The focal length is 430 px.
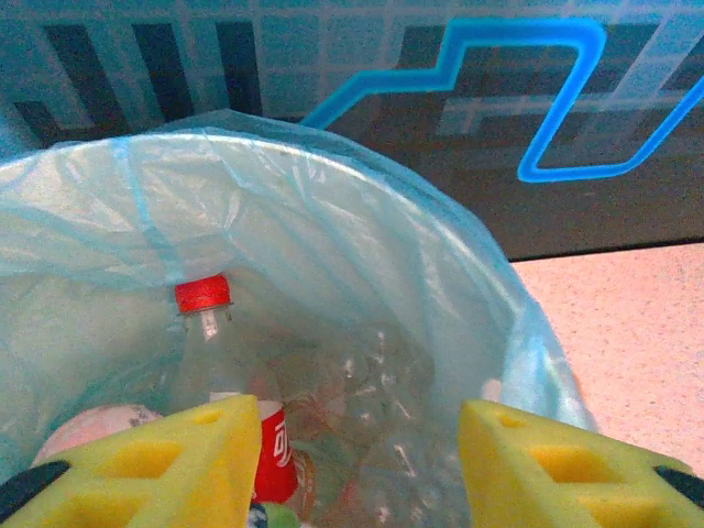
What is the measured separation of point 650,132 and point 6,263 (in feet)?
1.504

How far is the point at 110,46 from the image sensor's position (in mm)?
231

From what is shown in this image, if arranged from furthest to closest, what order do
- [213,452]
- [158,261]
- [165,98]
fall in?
[165,98]
[158,261]
[213,452]

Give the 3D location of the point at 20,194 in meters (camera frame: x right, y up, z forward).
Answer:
(-0.123, 0.026, 0.158)

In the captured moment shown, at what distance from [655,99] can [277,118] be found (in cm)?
29.6

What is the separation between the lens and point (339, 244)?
0.181 m

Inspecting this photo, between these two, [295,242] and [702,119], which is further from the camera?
[702,119]

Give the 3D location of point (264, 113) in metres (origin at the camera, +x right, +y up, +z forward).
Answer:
(-0.058, 0.100, 0.286)

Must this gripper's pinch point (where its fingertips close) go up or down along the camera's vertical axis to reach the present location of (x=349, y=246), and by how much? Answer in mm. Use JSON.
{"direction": "up", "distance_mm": 41}

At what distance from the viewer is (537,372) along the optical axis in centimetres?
13.0

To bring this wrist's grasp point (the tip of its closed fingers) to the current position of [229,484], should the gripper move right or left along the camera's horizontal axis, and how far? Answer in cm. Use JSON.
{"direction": "left", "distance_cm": 2.3}

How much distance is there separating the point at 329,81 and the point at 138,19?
11.1 centimetres

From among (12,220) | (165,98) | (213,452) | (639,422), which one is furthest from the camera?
(639,422)

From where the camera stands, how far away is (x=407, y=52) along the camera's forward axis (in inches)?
10.45

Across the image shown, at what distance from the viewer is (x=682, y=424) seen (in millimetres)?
436

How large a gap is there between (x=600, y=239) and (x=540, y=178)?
7.12 inches

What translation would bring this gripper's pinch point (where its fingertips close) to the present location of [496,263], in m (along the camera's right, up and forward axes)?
(0.048, 0.034, 0.051)

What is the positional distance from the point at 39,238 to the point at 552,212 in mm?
440

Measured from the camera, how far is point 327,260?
19.0cm

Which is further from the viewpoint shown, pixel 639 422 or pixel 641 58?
pixel 639 422

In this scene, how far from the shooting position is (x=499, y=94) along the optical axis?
30.6cm

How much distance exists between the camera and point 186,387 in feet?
0.809

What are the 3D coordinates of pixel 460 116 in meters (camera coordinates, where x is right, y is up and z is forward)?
(0.081, 0.110, 0.317)

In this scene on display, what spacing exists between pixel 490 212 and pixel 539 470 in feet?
1.297

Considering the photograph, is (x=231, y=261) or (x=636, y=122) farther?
(x=636, y=122)

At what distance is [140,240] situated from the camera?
0.184 meters

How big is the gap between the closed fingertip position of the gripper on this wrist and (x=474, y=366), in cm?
7.1
